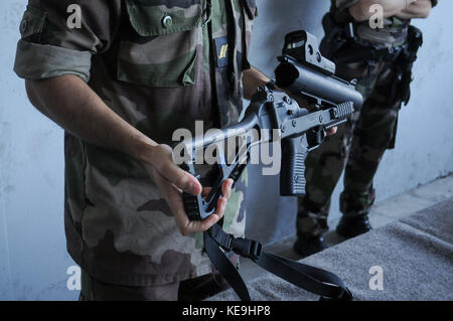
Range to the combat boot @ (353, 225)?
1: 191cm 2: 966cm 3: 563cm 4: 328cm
4
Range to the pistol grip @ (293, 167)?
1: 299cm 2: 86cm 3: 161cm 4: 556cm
3
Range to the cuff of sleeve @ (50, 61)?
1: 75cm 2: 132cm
2
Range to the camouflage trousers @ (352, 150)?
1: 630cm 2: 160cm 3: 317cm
3
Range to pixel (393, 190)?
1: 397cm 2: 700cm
1
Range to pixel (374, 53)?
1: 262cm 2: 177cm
1
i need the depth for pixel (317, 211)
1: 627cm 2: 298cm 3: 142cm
2
